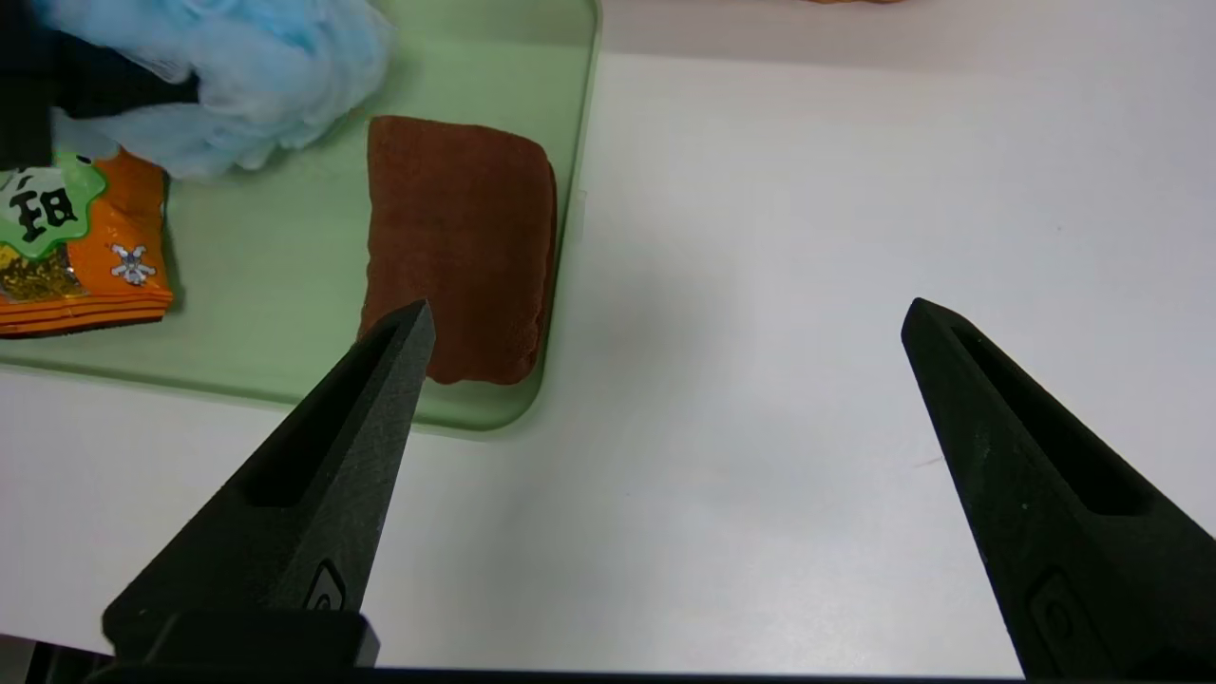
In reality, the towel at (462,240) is 0.09 m wide.
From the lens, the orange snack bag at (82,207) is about 0.32 m away.
